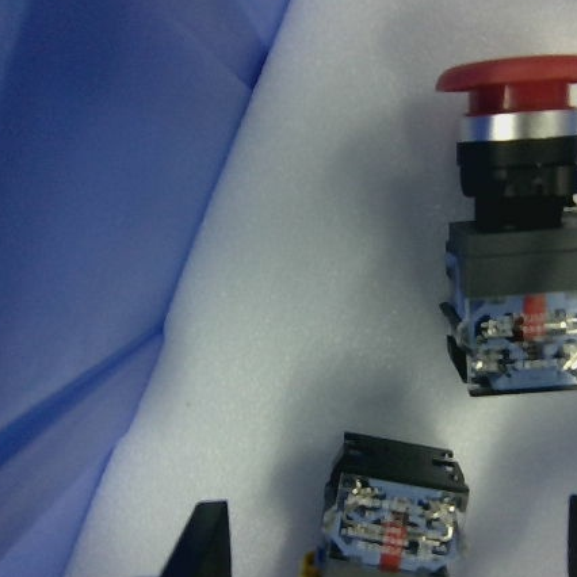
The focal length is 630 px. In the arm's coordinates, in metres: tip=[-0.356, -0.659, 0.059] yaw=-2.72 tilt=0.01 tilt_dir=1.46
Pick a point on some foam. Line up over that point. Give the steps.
Foam: at (306, 331)
Going straight down, the gripper lands at: (395, 511)
Offset right in the picture ~ -0.024 m
Offset up in the picture ~ 0.044 m
Picture right, in the arm's axes = (cos(yaw), sin(yaw)) = (cos(-2.72), sin(-2.72)) = (-0.912, -0.409)
Picture up, in the arm's axes = (-sin(yaw), cos(yaw)) = (0.409, -0.912)
Move = offset right * picture right + offset up * picture up = -0.024 * (-0.912, -0.409) + 0.044 * (0.409, -0.912) = (0.040, -0.030) m
Goal = tip + move = (-0.356, -0.659) + (0.040, -0.030) = (-0.316, -0.689) m
Length of the move = sqrt(0.040**2 + (-0.030)**2) = 0.050 m
Already lined up (within 0.02 m)? 0.050 >= 0.02, so no
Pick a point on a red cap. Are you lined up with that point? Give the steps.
Red cap: at (516, 84)
Going straight down, the gripper lands at: (395, 511)
Offset right in the picture ~ 0.028 m
Offset up in the picture ~ 0.107 m
Picture right, in the arm's axes = (cos(yaw), sin(yaw)) = (cos(-2.72), sin(-2.72)) = (-0.912, -0.409)
Picture up, in the arm's axes = (-sin(yaw), cos(yaw)) = (0.409, -0.912)
Move = offset right * picture right + offset up * picture up = 0.028 * (-0.912, -0.409) + 0.107 * (0.409, -0.912) = (0.018, -0.109) m
Goal = tip + move = (-0.356, -0.659) + (0.018, -0.109) = (-0.338, -0.768) m
Length of the move = sqrt(0.018**2 + (-0.109)**2) = 0.110 m
Lined up (within 0.02 m)? 0.110 >= 0.02, so no
